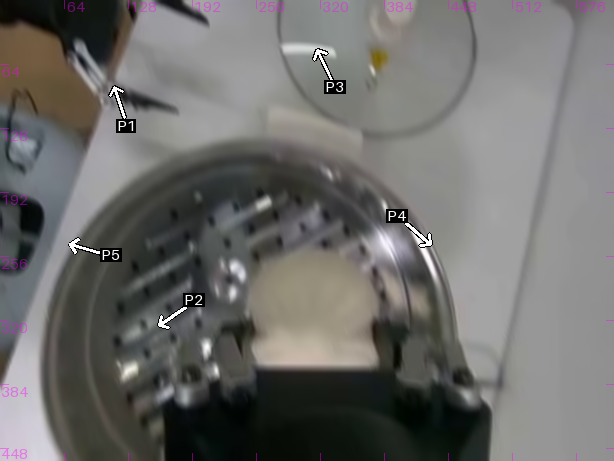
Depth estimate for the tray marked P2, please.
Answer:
In camera coordinates, the tray marked P2 has a depth of 13.5 inches.
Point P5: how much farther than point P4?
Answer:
Along the depth axis, point P5 lies beyond point P4 by 6.5 inches.
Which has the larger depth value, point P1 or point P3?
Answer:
Of the pair point P1 and point P3, the one farther out is point P3.
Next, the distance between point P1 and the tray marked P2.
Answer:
The distance from point P1 to the tray marked P2 is 10.8 inches.
